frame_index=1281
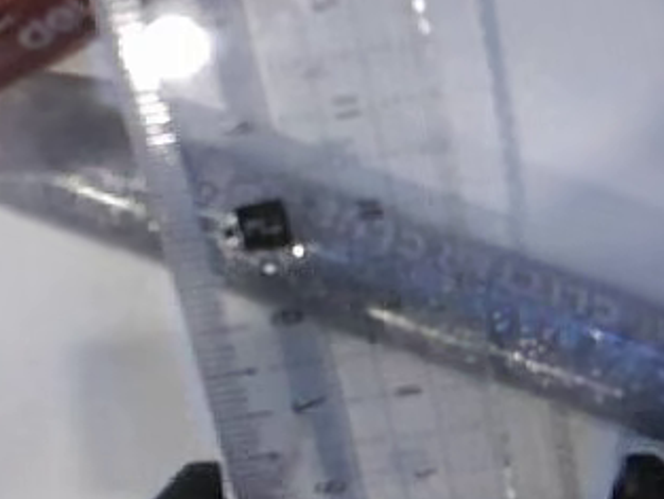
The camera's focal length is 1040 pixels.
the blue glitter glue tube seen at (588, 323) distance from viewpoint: 10.5 cm
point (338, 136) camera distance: 11.4 cm
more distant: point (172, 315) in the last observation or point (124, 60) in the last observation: point (172, 315) in the last observation
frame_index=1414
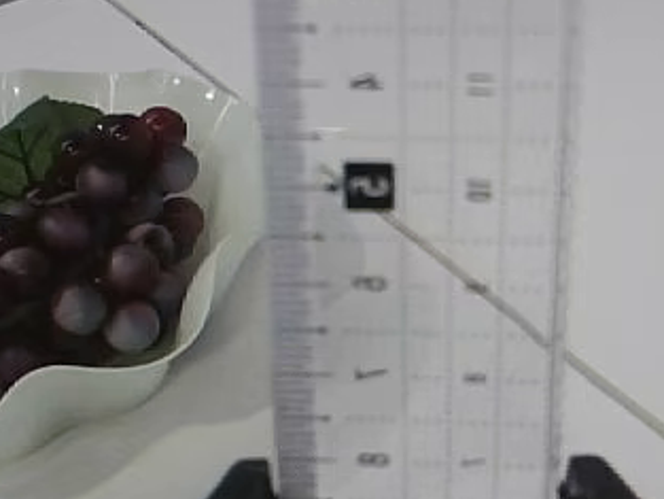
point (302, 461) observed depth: 10.9 cm
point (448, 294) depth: 10.3 cm
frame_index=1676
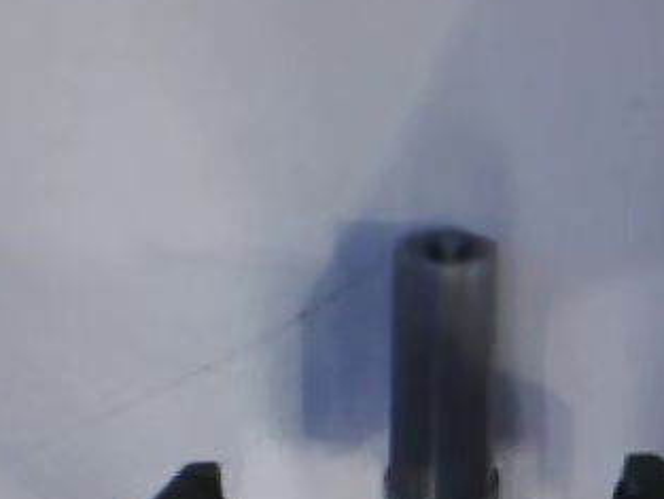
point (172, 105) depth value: 12.1 cm
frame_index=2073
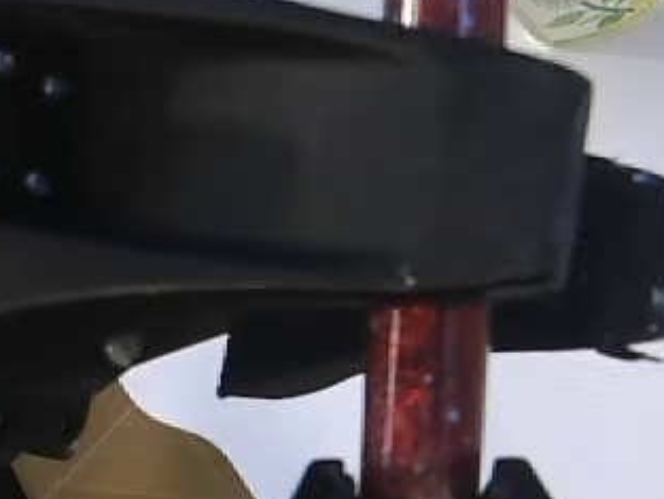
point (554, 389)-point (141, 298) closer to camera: point (141, 298)
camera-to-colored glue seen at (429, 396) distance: 9.7 cm
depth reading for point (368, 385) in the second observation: 10.6 cm
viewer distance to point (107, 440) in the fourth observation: 143.6 cm
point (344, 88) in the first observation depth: 11.3 cm
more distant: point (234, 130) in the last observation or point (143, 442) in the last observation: point (143, 442) in the last observation
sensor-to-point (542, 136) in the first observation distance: 11.1 cm
